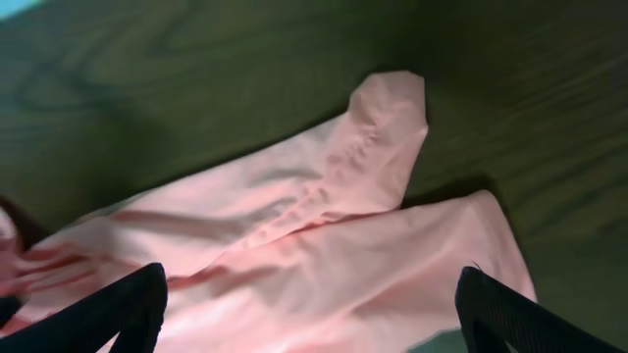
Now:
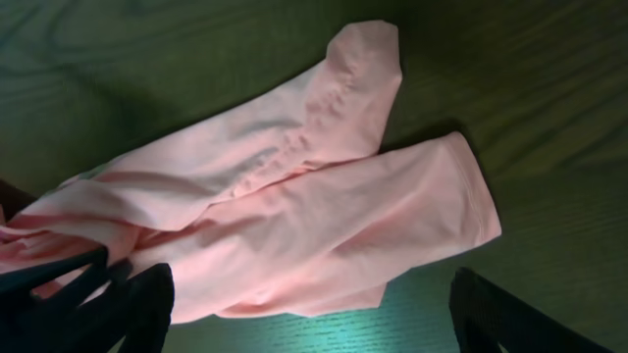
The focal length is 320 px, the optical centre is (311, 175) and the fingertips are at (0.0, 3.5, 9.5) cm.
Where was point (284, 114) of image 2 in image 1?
[303, 163]
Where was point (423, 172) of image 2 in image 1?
[449, 231]
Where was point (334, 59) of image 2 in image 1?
[357, 110]
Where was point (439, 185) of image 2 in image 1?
[466, 247]
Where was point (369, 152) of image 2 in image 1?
[391, 206]
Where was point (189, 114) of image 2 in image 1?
[205, 156]
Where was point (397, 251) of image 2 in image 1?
[421, 316]
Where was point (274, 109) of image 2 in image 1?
[293, 157]
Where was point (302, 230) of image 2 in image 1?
[318, 286]
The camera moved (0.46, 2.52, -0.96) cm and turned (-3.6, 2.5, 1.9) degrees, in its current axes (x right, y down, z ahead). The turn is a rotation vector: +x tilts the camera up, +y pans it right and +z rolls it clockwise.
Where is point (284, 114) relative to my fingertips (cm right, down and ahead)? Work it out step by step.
Match in image 1: (303, 163)
Lens distortion: small
Corrected for the turn = (303, 163) rotated by (3.6, -2.5, -1.9) degrees = (288, 143)
Disparity in y = 143 − 114 = 29 px
Pixels from centre = 143 − 175 = -32 px
Depth = (focal length × move down − pixels from centre × move ahead) / disparity = (320 × 2.52 − (-32) × (-0.96)) / 29 = (806.4 − 30.72) / 29 = 775.68 / 29 = 26.7 cm
Right of the camera = (x − centre x) × depth / focal length = (284 − 311) × 26.7 / 320 = -2.3 cm
Down from the camera = (y − centre y) × depth / focal length = (114 − 175) × 26.7 / 320 = -5.1 cm
Offset = (right, down, depth) − fingertips = (-2.3, -5.1, 26.7) − (0.0, 3.5, 9.5) = (-2.3, -8.6, 17.2) cm
If I closed now, would that point be between the fingertips? no
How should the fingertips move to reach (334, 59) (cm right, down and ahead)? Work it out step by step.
Match in image 1: (357, 110)
Lens distortion: small
Corrected for the turn = (357, 110) rotated by (3.6, -2.5, -1.9) degrees = (341, 88)
Disparity in y = 88 − 59 = 29 px
Pixels from centre = 88 − 175 = -87 px
Depth = (focal length × move down − pixels from centre × move ahead) / disparity = (320 × 2.52 − (-87) × (-0.96)) / 29 = (806.4 − 83.52) / 29 = 722.88 / 29 = 24.9 cm
Right of the camera = (x − centre x) × depth / focal length = (334 − 311) × 24.9 / 320 = 1.8 cm
Down from the camera = (y − centre y) × depth / focal length = (59 − 175) × 24.9 / 320 = -9.0 cm
Offset = (right, down, depth) − fingertips = (1.8, -9.0, 24.9) − (0.0, 3.5, 9.5) = (1.8, -12.5, 15.4) cm
If I closed now, would that point be between the fingertips? no
